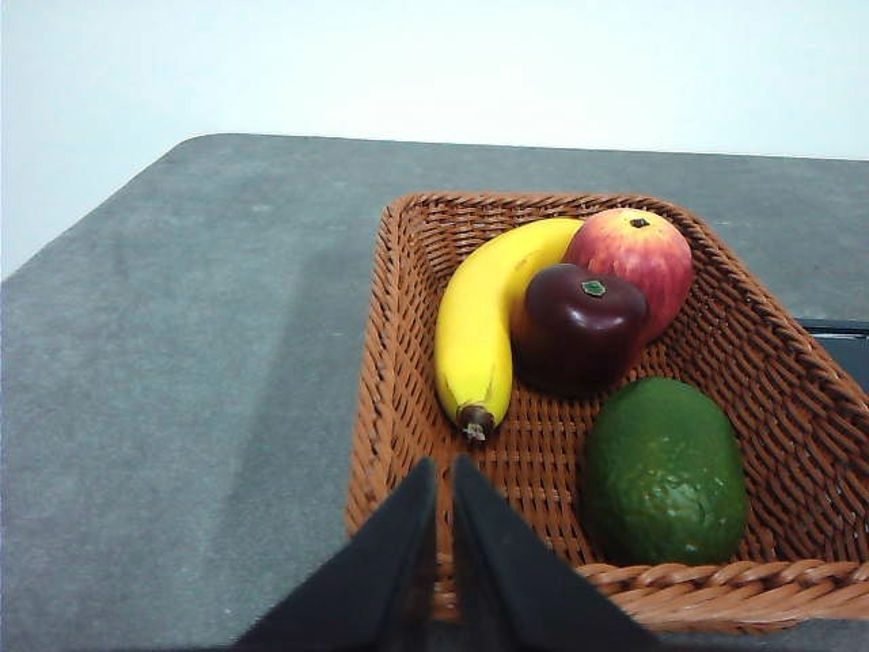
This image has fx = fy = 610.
<question>If the avocado and the banana were accidentally swapped, on which side of the banana would the avocado then be, left or right? Answer in JSON.</question>
<answer>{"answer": "left"}</answer>
<question>If this image loads line by line from the bottom up, which of the avocado or the dark red apple appears on screen first? Answer in JSON.</question>
<answer>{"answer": "the avocado"}</answer>
<question>Suppose a toss meant for the red-orange fruit at (x=636, y=258) hit the banana instead. Did it go wide to the right or left of the target, as seen by the camera? Answer in JSON.</question>
<answer>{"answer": "left"}</answer>
<question>If someone said the camera shows the dark red apple on the gripper's left, would you disagree or agree? Answer in JSON.</question>
<answer>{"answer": "disagree"}</answer>
<question>Suppose the robot wants the dark red apple dead centre in its view. Should it rotate the camera right or left? Answer in JSON.</question>
<answer>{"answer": "right"}</answer>
<question>After the wrist spins the camera 180 degrees about its viewing axis, where does the red-orange fruit at (x=636, y=258) appear, right or left? Answer in JSON.</question>
<answer>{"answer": "left"}</answer>
